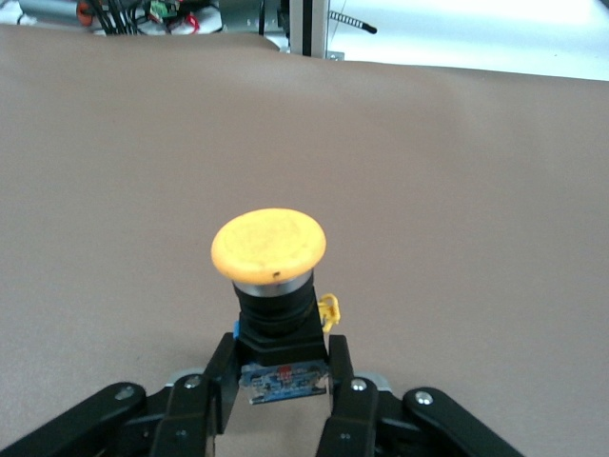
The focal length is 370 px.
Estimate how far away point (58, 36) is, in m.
0.46
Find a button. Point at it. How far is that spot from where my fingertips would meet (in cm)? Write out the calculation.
Where the fingertips would meet: pixel (284, 372), depth ~ 16.4 cm
Button: pixel (271, 271), depth ~ 11.4 cm
Forward = object depth - fingertip depth = 11.4 - 16.4 = -5.0 cm
Right of the fingertips ~ -0.1 cm
Down from the fingertips ~ -5.0 cm
Total distance = sqrt(forward**2 + right**2 + down**2) = sqrt((-5.0)**2 + (-0.1)**2 + (-5.0)**2) = 7.1 cm
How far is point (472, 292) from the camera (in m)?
0.24
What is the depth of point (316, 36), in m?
0.45
